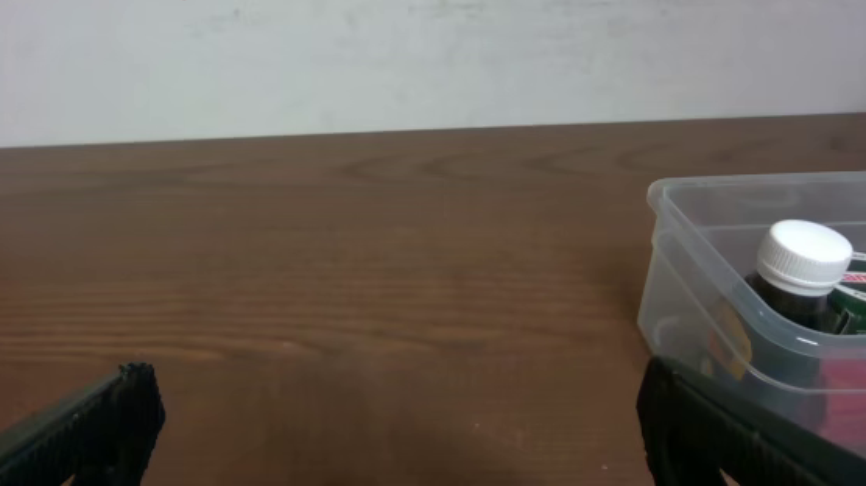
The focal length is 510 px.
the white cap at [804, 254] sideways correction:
Right: 17.4 cm.
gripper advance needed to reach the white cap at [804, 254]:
10.8 cm.
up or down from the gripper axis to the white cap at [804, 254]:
Down.
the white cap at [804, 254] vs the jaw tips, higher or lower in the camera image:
Higher.
